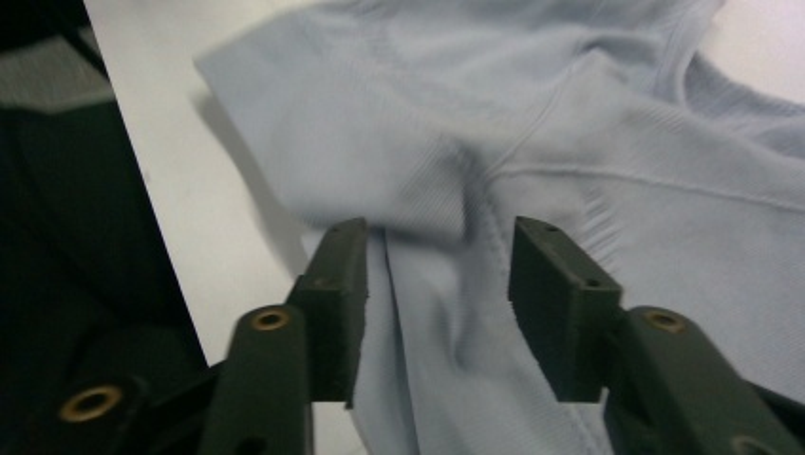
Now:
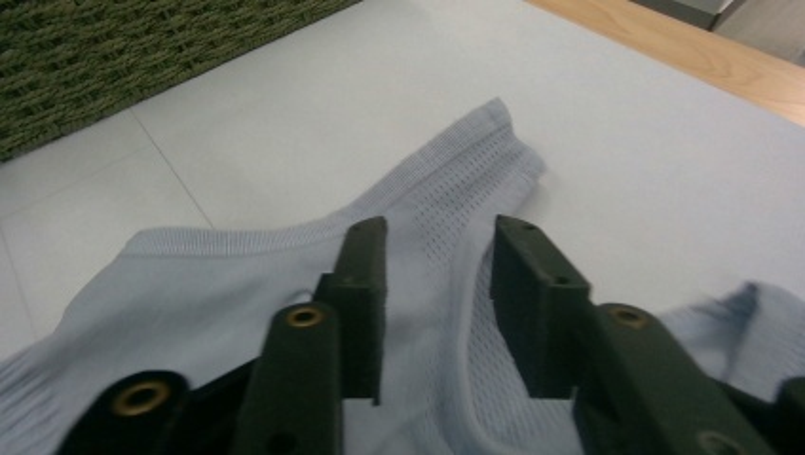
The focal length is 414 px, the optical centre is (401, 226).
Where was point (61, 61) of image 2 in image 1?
out of view
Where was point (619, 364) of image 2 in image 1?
on the gripper
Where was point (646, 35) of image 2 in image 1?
out of view
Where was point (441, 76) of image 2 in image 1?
out of view
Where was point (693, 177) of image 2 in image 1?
out of view
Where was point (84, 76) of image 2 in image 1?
out of view
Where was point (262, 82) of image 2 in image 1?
out of view
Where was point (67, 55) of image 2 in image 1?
out of view
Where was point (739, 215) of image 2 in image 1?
out of view
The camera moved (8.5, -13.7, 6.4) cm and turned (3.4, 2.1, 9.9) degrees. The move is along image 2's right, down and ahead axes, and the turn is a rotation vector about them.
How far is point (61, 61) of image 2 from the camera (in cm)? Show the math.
Same point in image 1: out of view, so can't triangulate
Depth by eye ≈ 24.5 cm
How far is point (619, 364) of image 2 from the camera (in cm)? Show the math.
Same point in image 1: it moves with the camera, so can't triangulate
Depth by eye ≈ 5.8 cm
